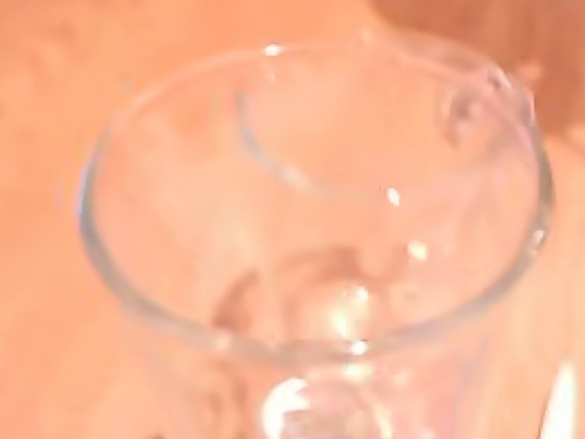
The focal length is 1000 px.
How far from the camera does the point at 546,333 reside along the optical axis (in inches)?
12.49

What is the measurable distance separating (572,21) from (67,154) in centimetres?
23.9

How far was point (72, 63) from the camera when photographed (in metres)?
0.447

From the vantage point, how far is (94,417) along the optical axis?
292 millimetres

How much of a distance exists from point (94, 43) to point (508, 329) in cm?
24.2

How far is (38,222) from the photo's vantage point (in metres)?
0.362

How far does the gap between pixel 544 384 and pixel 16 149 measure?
222 millimetres

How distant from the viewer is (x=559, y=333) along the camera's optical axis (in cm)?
31.7

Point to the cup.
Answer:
(320, 227)

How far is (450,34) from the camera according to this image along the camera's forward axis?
462 mm

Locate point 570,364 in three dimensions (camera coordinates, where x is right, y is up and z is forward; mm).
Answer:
(86, -45, 307)

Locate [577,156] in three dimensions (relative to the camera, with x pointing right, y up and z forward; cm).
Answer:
(11.0, 2.4, 39.0)

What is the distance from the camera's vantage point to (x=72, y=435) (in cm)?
28.7

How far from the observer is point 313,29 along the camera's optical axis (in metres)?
0.466
